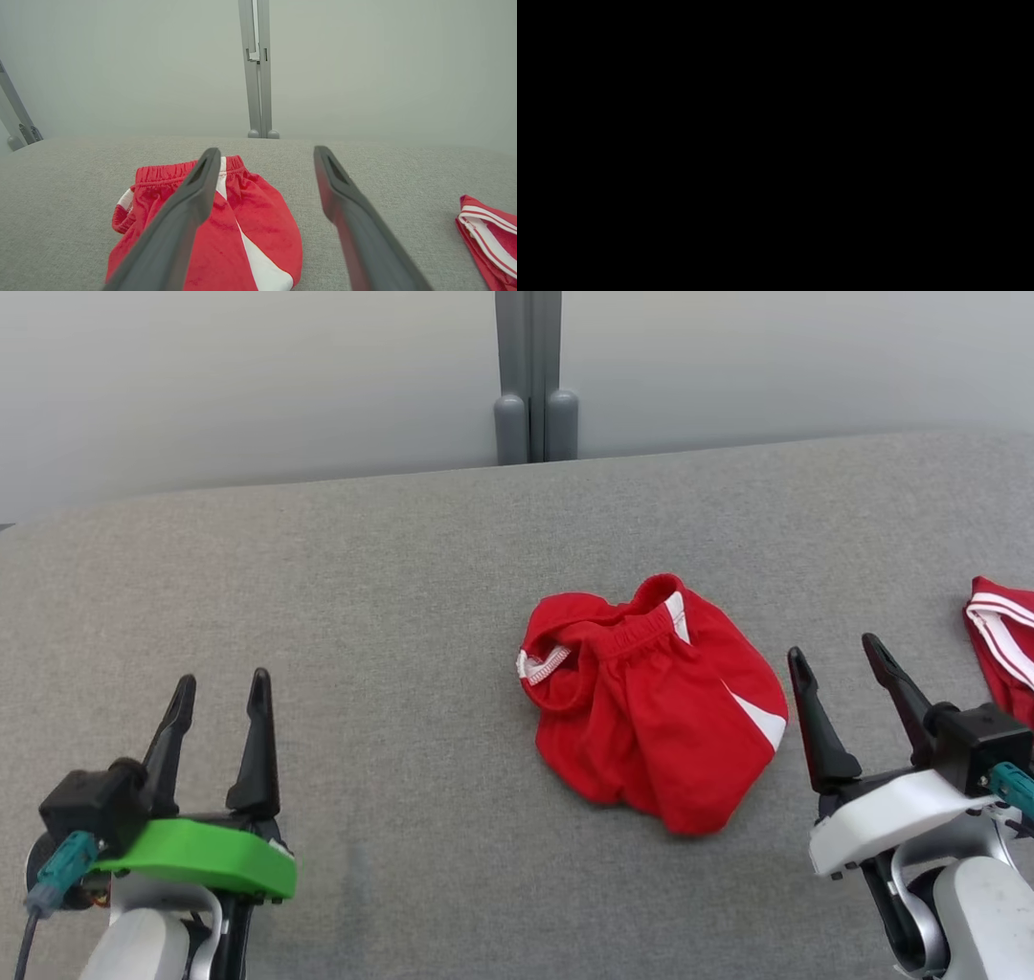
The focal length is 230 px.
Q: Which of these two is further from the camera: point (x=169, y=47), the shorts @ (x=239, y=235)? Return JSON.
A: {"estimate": "point (x=169, y=47)"}
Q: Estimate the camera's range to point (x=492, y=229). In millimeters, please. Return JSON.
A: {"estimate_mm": 232}
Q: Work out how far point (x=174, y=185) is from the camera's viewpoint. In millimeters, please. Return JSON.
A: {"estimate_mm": 208}
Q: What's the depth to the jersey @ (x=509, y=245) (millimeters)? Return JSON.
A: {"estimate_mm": 220}
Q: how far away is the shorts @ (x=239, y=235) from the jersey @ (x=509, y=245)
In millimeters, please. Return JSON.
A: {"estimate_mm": 264}
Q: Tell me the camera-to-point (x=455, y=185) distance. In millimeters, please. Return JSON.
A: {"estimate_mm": 326}
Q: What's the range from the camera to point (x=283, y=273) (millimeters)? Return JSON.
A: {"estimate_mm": 192}
